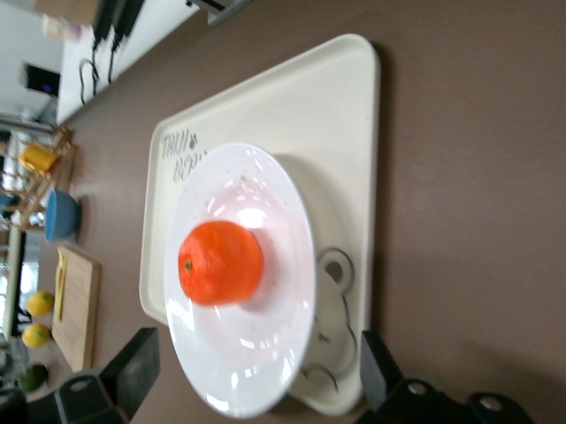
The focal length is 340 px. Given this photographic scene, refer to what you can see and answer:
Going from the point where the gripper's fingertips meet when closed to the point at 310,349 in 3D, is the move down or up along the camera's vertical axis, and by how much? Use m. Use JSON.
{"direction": "down", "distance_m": 0.041}

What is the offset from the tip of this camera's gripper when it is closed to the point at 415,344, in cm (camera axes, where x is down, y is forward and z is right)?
(1.7, 3.5, 8.7)

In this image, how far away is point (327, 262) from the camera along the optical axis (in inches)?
9.77

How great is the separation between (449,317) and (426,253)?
0.120 ft

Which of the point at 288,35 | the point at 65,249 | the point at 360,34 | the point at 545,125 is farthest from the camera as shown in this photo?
the point at 65,249

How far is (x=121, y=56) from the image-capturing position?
72.0cm

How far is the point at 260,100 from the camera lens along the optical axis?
32.9cm

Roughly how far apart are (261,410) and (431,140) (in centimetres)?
20.7

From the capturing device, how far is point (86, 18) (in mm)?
887

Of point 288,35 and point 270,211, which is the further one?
point 288,35

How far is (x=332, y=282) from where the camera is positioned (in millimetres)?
242

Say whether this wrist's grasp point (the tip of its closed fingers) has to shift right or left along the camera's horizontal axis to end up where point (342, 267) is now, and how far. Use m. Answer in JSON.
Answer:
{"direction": "right", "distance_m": 0.051}

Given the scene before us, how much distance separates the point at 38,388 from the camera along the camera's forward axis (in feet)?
3.350

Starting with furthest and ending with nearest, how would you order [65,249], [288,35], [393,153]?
[65,249] > [288,35] > [393,153]

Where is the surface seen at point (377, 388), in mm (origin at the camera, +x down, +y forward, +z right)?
(62, 120, 32)

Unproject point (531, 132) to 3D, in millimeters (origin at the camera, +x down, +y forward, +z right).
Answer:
(-39, 165, 120)

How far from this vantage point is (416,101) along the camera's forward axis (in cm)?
21.1

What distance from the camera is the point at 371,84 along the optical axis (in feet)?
0.752

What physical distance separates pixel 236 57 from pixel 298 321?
284 mm

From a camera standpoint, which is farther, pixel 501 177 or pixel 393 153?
pixel 393 153

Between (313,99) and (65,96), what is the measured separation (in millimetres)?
1214

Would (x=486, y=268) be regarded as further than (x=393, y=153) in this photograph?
No

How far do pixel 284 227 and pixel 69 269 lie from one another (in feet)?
2.531

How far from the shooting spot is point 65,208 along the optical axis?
2.728 ft

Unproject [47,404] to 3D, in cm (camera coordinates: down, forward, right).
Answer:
(5.8, 10.2, -7.2)

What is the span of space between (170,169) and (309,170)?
265 mm

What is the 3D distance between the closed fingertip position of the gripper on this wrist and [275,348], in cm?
10.6
